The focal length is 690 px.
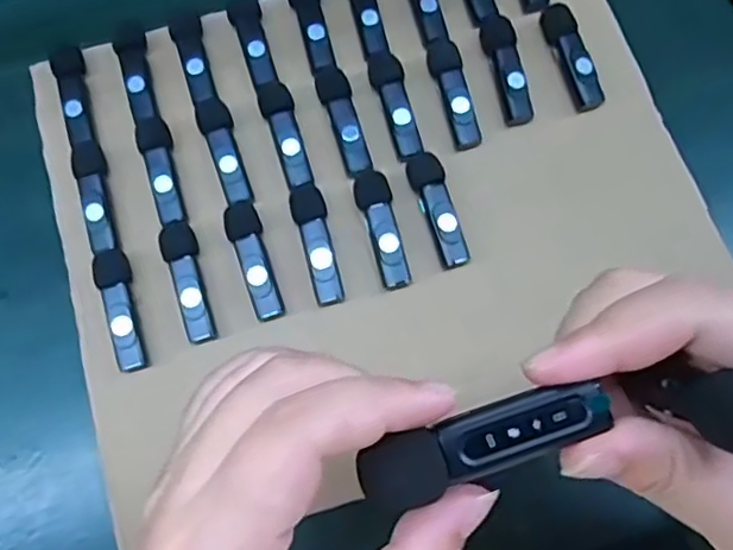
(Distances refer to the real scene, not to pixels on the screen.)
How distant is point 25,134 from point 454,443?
337 mm

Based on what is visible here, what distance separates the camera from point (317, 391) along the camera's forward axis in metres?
0.17

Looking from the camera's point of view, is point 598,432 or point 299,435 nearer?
point 299,435

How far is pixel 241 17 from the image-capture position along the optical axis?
403 millimetres

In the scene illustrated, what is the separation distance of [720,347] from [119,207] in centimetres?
30.3

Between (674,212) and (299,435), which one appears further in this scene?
(674,212)

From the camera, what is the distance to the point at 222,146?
0.38m

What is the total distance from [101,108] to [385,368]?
0.721ft

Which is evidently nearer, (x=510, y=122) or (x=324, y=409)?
(x=324, y=409)

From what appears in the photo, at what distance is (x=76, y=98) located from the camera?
385 mm

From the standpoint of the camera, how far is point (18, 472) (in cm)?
35.3

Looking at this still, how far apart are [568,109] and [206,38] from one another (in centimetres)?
21.6

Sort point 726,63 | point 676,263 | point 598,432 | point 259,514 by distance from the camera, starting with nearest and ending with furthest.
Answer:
1. point 259,514
2. point 598,432
3. point 676,263
4. point 726,63

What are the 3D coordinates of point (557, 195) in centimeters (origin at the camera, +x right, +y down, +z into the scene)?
(10.4, -4.4, 38.4)

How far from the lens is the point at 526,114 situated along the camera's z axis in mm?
395

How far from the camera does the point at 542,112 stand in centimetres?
39.8

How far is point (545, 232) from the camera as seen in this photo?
0.38 m

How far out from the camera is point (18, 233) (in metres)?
0.38

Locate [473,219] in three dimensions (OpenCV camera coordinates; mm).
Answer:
(58, -31, 381)

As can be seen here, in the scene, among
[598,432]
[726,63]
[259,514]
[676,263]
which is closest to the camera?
[259,514]

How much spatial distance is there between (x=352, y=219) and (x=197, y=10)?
164 mm

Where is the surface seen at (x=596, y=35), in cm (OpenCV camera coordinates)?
(13.4, -14.1, 40.8)

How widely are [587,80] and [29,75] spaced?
333 mm
